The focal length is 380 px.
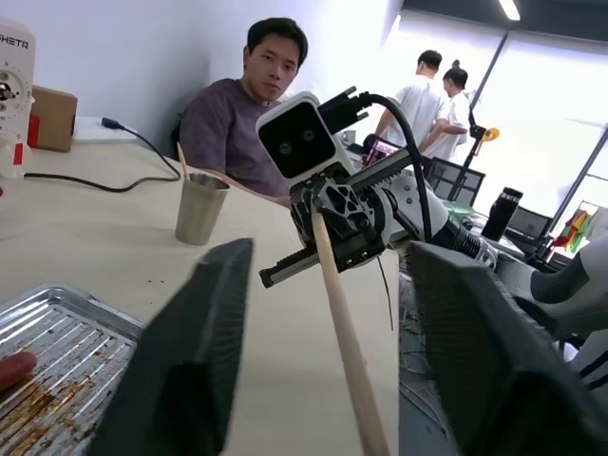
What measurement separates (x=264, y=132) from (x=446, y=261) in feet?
0.655

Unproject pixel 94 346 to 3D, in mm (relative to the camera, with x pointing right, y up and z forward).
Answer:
(-148, -84, 271)

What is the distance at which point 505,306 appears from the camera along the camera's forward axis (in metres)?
0.068

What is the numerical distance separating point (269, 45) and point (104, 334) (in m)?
0.966

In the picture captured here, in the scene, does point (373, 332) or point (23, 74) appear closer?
point (23, 74)

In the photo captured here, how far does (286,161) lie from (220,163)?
0.861 metres

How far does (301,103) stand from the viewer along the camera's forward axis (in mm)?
246

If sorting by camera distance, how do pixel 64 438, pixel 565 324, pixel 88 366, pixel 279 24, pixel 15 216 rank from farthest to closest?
pixel 279 24
pixel 15 216
pixel 565 324
pixel 88 366
pixel 64 438

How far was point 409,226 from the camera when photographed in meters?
0.298

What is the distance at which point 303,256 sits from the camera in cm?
22.4

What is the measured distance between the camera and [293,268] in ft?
0.749

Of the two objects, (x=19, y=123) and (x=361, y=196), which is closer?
(x=361, y=196)

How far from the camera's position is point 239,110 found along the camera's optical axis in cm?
110.7

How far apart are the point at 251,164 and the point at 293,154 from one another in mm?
902

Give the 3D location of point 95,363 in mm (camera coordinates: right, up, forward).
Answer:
(-140, -92, 258)

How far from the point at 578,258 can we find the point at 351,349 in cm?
33.5

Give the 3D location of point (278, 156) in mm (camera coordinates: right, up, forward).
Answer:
(-14, 52, 262)

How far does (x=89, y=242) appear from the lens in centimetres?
40.4

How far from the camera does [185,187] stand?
1.547 ft

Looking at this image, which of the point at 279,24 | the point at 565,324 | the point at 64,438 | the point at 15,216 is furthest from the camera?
the point at 279,24

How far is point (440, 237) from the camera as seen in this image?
33.0cm

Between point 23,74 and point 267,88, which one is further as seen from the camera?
point 267,88

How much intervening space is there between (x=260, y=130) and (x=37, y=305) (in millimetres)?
216
